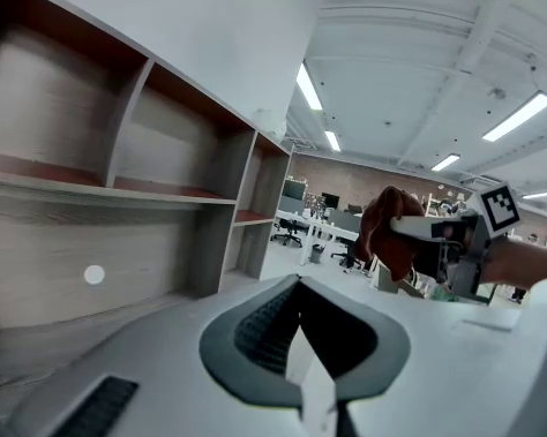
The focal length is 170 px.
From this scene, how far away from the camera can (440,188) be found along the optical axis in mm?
3579

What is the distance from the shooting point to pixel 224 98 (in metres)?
0.46

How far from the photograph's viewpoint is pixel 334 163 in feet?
15.40

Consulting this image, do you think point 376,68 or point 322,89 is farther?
point 322,89

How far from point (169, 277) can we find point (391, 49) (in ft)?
8.30

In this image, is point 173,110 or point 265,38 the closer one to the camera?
point 173,110

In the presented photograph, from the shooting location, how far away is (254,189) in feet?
2.49

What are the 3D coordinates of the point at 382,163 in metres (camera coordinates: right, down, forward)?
(3.016, -1.476, 4.096)

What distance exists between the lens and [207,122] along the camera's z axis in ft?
1.47

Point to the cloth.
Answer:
(391, 236)

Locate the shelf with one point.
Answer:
(95, 185)

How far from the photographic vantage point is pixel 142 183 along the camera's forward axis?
1.052 feet

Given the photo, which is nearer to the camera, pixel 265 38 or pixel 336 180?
pixel 265 38

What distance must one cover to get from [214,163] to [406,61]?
227.7 centimetres

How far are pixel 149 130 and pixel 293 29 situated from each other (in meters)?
0.85

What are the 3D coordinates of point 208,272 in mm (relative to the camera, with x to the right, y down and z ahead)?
(-209, 176, 550)

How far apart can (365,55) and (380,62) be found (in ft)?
0.68

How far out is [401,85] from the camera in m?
1.52

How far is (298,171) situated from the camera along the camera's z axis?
505.2 cm
